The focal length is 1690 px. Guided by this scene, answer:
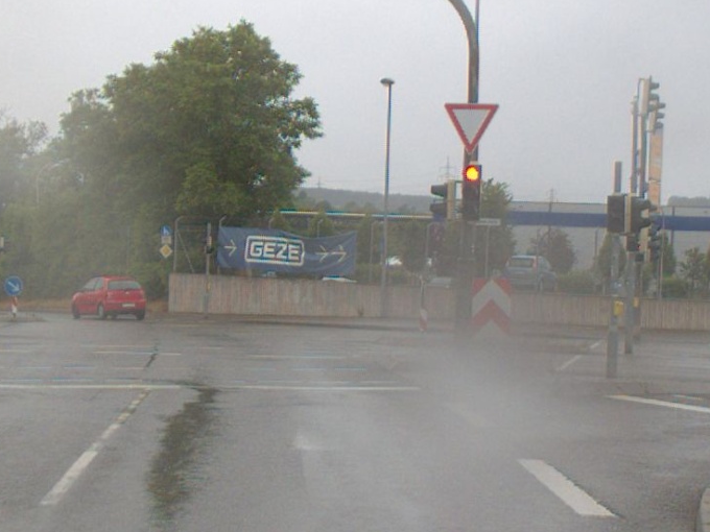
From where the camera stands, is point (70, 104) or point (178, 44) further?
point (70, 104)

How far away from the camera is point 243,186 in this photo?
230 ft

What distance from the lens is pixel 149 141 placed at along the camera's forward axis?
3012 inches

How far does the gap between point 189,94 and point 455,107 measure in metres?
42.7

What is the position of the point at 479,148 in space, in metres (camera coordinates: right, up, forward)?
(1.87, 1.70, 25.59)

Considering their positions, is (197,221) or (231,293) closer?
(231,293)

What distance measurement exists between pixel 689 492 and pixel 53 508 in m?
4.78

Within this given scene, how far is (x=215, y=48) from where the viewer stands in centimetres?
6801

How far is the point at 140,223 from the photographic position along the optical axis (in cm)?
7408

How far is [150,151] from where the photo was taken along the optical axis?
70.8 meters

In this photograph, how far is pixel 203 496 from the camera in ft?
36.0

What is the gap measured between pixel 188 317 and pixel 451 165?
137 ft

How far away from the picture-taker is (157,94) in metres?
68.0

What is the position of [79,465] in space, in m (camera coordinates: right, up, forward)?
(-2.11, -1.46, 12.87)

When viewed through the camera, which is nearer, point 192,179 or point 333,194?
point 333,194

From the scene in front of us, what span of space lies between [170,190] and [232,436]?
5625 cm

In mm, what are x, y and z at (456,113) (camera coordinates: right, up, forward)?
(1527, 2208, 25625)

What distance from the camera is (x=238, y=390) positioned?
70.3ft

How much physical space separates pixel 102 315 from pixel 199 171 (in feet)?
32.3

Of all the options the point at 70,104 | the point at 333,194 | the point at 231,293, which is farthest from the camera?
the point at 70,104

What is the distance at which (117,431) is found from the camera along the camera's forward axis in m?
15.6

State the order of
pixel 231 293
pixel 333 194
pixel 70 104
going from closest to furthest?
pixel 333 194
pixel 231 293
pixel 70 104

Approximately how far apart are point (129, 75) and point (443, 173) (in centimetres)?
5861
